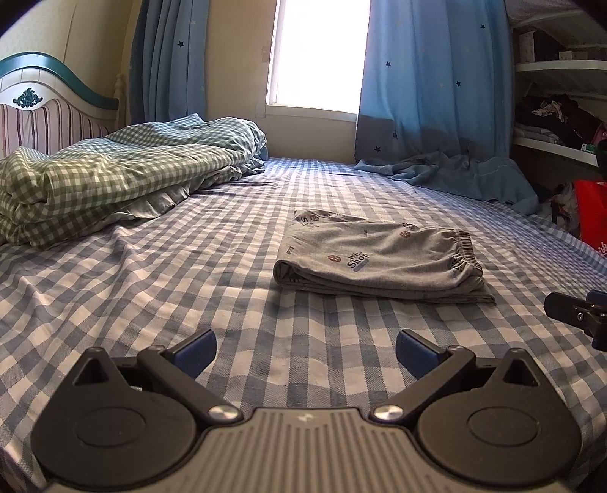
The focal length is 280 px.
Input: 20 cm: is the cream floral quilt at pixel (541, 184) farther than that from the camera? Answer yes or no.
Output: I don't see a cream floral quilt.
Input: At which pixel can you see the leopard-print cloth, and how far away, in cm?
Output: I don't see a leopard-print cloth.
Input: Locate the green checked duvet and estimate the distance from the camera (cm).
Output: (113, 178), 40.8 cm
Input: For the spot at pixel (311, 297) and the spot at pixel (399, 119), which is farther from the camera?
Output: The spot at pixel (399, 119)
